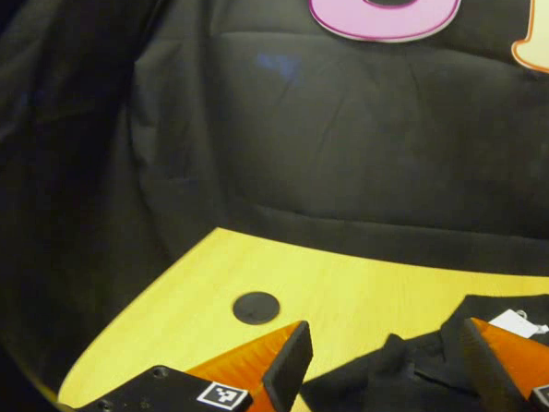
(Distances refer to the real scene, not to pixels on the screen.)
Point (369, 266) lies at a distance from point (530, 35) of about 0.445 m.
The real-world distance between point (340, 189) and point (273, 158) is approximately 0.123 m.
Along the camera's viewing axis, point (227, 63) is 0.456 m out.
